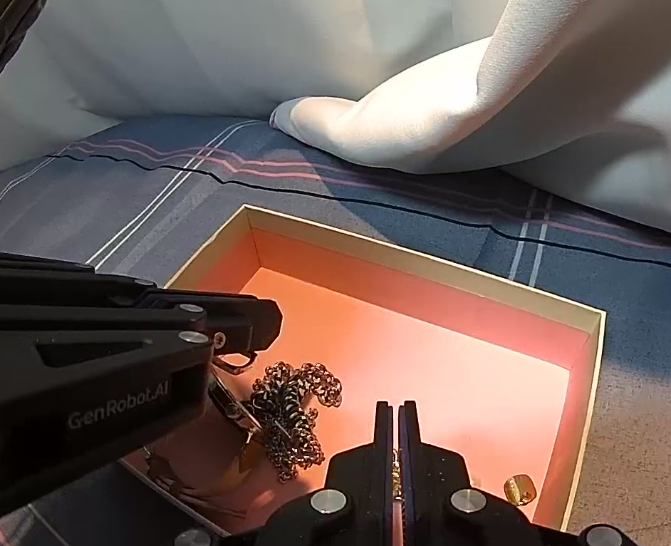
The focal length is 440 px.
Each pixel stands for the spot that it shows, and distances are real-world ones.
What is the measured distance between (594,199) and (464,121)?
0.484 ft

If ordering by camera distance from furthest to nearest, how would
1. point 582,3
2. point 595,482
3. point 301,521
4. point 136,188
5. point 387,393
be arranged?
point 136,188
point 387,393
point 595,482
point 582,3
point 301,521

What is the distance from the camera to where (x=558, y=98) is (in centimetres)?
18.3

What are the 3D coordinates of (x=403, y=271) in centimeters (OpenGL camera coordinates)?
(3.4, 0.1, -21.8)

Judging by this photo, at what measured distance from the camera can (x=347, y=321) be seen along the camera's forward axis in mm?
242

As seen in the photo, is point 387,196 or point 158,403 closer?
point 158,403

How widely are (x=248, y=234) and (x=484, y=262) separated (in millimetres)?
145

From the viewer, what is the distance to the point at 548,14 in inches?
4.43

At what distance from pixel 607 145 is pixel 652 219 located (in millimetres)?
69

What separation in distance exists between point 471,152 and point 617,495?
8.63 inches

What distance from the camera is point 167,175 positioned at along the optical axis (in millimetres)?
401

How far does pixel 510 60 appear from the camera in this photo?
135 mm

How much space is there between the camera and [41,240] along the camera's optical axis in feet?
1.187

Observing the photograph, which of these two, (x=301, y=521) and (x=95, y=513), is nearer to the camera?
(x=301, y=521)

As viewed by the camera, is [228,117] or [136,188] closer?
[136,188]

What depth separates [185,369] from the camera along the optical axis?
0.283ft

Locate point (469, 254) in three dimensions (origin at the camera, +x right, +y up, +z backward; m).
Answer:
(0.084, 0.012, -0.267)

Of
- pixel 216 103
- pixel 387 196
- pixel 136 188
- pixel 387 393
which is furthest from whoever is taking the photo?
pixel 216 103

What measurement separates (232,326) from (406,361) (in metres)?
0.114

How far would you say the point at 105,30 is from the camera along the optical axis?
1.183 feet

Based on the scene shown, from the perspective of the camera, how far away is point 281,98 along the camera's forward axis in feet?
1.360

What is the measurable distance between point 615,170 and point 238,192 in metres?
0.284

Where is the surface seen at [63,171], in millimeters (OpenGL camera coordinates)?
(-351, 133, -473)
